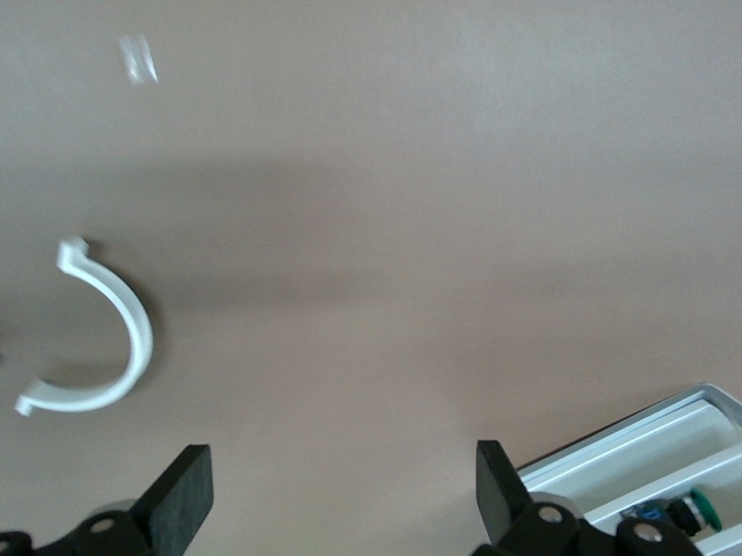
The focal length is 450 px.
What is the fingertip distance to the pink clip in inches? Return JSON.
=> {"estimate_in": null}
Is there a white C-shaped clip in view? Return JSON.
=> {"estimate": true}
